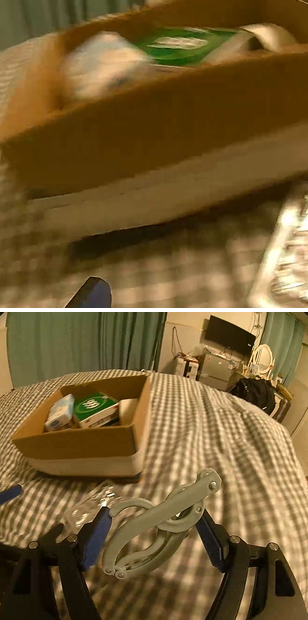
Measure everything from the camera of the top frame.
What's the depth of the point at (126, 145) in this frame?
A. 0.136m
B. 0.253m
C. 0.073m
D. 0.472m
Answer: A. 0.136m
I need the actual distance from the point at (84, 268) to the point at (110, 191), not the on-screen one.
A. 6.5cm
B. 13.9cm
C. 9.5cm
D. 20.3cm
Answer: A. 6.5cm
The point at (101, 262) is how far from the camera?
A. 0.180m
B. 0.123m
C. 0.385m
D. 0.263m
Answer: A. 0.180m
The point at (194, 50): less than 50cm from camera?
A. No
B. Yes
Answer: B. Yes
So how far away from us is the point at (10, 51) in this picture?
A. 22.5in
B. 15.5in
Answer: A. 22.5in
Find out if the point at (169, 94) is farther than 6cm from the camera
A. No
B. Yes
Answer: B. Yes
